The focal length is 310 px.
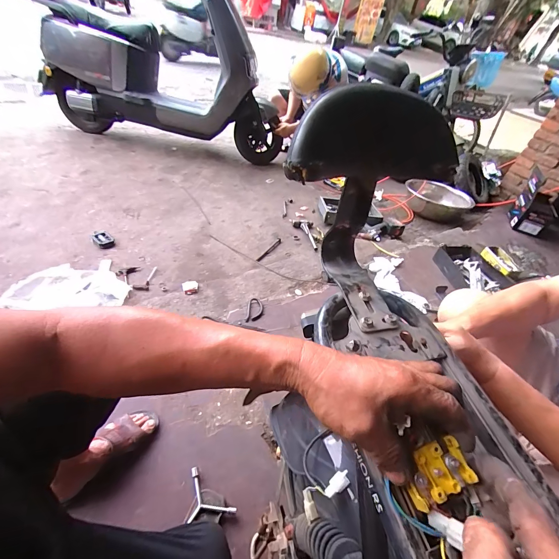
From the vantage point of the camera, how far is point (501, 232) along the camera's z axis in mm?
1773

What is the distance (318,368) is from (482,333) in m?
0.422

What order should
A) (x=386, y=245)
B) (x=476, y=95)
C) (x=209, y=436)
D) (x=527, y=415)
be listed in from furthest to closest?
(x=476, y=95) > (x=386, y=245) > (x=209, y=436) > (x=527, y=415)

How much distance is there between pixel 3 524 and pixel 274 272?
102.8 cm

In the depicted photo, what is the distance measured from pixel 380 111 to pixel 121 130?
2.556 m

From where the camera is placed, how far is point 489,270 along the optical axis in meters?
1.389

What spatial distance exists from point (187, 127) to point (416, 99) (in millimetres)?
2079

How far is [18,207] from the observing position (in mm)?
1404

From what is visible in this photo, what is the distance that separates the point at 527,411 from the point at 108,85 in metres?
2.425

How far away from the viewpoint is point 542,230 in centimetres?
180.3

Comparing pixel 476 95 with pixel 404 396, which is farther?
pixel 476 95

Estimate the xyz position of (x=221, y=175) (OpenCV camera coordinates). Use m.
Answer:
(-0.384, -0.687, 2.014)

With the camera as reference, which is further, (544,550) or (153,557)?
(153,557)

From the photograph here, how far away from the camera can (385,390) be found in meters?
0.216

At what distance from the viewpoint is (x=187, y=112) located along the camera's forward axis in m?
1.875

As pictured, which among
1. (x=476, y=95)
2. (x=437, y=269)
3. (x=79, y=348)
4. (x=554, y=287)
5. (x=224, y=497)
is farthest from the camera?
(x=476, y=95)

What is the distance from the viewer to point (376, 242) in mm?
1573

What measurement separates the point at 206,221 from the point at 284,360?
55.74 inches

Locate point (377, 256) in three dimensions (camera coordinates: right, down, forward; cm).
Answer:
(46.4, -10.9, 145.1)

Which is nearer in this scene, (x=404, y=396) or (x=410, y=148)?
(x=404, y=396)

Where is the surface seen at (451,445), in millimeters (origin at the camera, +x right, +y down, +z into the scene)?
(138, 133, 245)

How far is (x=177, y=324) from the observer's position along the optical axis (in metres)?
0.251

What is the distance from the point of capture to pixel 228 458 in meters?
0.725
